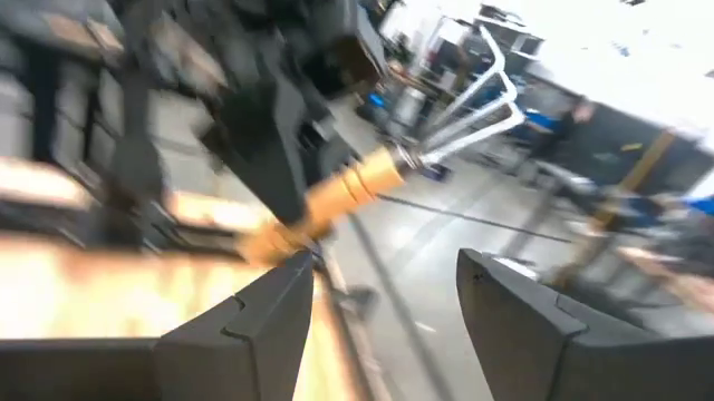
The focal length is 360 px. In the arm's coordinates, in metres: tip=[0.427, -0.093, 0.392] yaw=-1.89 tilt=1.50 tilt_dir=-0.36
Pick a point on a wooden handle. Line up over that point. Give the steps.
Wooden handle: at (350, 189)
Going straight down, the gripper lands: below the image
Gap right in the image ~ -0.010 m
Gap up in the image ~ 0.061 m
Image right, in the arm's axes = (cos(yaw), sin(yaw)) = (cos(-1.89), sin(-1.89)) = (-0.314, -0.949)
Image up, in the arm's axes = (-sin(yaw), cos(yaw)) = (0.949, -0.314)
Move = gap right * image right + gap up * image up = -0.010 * (-0.314, -0.949) + 0.061 * (0.949, -0.314) = (0.061, -0.010) m
Goal = tip + move = (0.427, -0.093) + (0.061, -0.010) = (0.488, -0.103) m
Distance to move = sqrt(0.061**2 + (-0.010)**2) = 0.062 m
Already lined up (within 0.02 m)? 0.062 >= 0.02, so no
